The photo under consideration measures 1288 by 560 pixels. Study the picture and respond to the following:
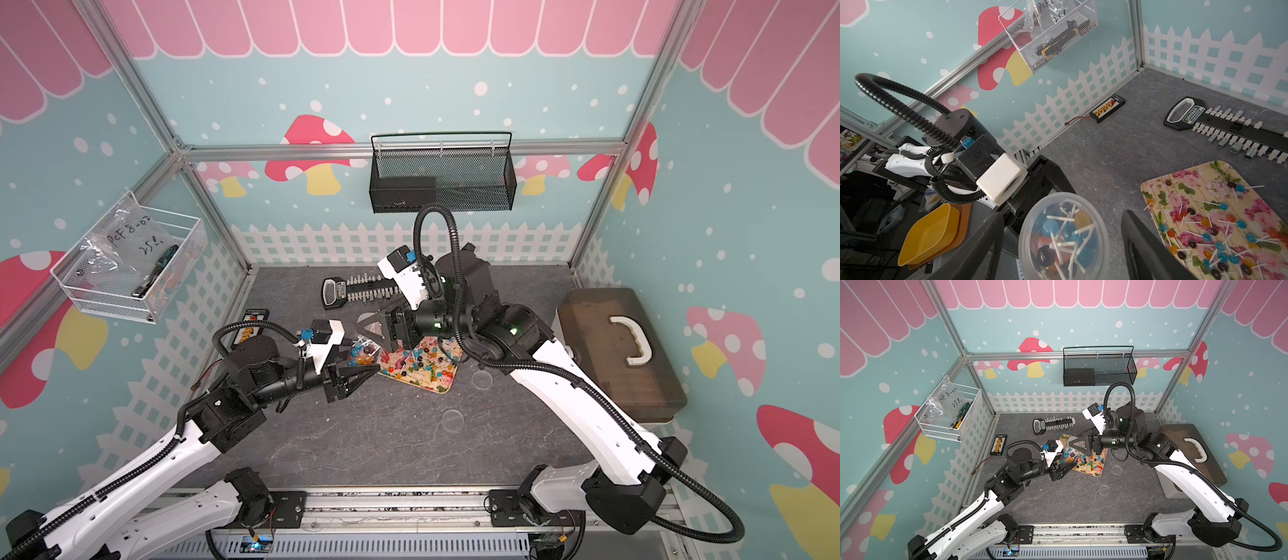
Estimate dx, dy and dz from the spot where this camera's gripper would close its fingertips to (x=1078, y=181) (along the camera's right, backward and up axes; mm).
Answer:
(64, -463, -102)

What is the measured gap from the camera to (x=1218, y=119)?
455 mm

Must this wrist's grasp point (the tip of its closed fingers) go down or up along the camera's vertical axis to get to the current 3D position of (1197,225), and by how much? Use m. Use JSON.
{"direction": "down", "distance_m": 0.140}

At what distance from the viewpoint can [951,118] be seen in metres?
0.193

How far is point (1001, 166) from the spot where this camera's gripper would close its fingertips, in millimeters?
60

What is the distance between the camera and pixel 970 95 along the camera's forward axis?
0.583 metres

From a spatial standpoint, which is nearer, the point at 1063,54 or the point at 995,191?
the point at 995,191

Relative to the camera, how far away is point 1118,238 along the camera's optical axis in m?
0.413

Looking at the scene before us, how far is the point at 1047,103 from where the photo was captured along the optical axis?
0.727 metres

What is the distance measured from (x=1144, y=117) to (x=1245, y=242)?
382 millimetres

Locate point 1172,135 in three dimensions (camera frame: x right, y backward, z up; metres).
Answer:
(0.360, -0.504, 0.001)

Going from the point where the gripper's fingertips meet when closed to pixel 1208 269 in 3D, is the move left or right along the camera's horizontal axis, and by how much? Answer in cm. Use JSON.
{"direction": "right", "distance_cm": 29.5}

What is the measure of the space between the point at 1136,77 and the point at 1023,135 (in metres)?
0.591

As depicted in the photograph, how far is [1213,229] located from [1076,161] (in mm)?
395

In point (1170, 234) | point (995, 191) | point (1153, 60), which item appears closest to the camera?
point (995, 191)

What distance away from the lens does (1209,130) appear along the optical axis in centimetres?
45.1

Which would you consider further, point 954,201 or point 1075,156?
point 1075,156

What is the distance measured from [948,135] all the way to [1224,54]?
2.420 ft

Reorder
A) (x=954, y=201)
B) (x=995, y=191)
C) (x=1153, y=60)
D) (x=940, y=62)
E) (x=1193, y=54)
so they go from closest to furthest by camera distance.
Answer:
(x=995, y=191) → (x=954, y=201) → (x=940, y=62) → (x=1193, y=54) → (x=1153, y=60)

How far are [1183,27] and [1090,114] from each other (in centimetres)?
42.4

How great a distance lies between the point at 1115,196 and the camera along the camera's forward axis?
478mm

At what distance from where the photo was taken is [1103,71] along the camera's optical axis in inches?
29.97

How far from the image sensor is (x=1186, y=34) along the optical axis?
549 mm

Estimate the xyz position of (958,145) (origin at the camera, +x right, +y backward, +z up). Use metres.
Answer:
(-0.096, -0.148, -0.009)

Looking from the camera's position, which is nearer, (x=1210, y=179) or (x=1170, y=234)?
(x=1170, y=234)

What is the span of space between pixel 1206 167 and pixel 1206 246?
0.175 metres

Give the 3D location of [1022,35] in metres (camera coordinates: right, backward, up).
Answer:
(-0.121, -0.501, 0.298)
